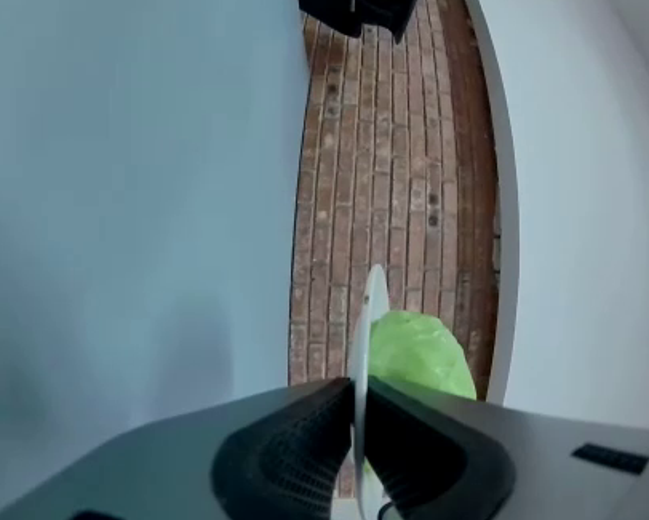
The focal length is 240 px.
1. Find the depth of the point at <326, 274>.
Estimated at 70.8 cm.
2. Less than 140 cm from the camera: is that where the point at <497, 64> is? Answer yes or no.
Yes
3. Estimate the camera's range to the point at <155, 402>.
17.7 cm or so.
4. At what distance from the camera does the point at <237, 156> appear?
Close to 32.7 cm.
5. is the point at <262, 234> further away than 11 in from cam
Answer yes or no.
Yes
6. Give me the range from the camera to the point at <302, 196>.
The depth is 71.8 cm.
